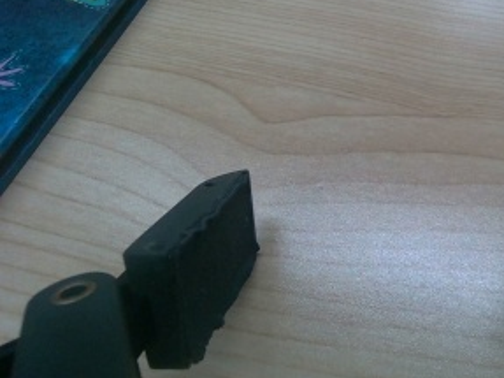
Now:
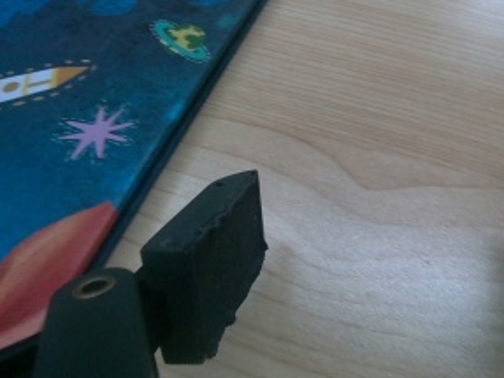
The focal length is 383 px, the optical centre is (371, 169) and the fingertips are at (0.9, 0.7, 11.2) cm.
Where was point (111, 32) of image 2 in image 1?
out of view
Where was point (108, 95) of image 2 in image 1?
[1, 44]
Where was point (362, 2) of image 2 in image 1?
out of view
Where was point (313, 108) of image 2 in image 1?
[219, 51]
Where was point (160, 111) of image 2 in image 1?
[52, 56]
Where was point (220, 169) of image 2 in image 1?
[120, 113]
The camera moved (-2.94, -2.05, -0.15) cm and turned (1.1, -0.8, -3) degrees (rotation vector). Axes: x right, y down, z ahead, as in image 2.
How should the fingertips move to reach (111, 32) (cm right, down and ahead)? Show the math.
Same point in image 1: out of view, so can't triangulate
Depth by eye ≈ 15.4 cm
Right of the camera ≈ -10.6 cm
Down from the camera ≈ -5.6 cm
From the fingertips = (right, down, depth) - fingertips = (-10.6, -5.6, 15.4) - (0.9, 0.7, 11.2) = (-11.5, -6.3, 4.2) cm
Is that point where the fingertips would close? no
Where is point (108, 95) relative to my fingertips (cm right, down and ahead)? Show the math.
Same point in image 1: (1, 44)
Lens distortion: small
Corrected for the turn = (1, 44) rotated by (-1.1, 0.8, 3) degrees = (20, 35)
Parallax in x = 20 - 108 = -88 px
Pixels from centre = 20 - 371 = -351 px
Depth = (focal length * move right - pixels from centre * move ahead) / parallax = (383 * (-2.94) - (-351) * (-0.15)) / (-88) = (-1126.02 - 52.65) / (-88) = -1178.67 / (-88) = 13.4 cm
Right of the camera = (x - centre x) * depth / focal length = (108 - 371) * 13.4 / 383 = -9.2 cm
Down from the camera = (y - centre y) * depth / focal length = (95 - 169) * 13.4 / 383 = -2.6 cm
From the fingertips = (right, down, depth) - fingertips = (-9.2, -2.6, 13.4) - (0.9, 0.7, 11.2) = (-10.1, -3.3, 2.2) cm
Is that point where the fingertips would close? no
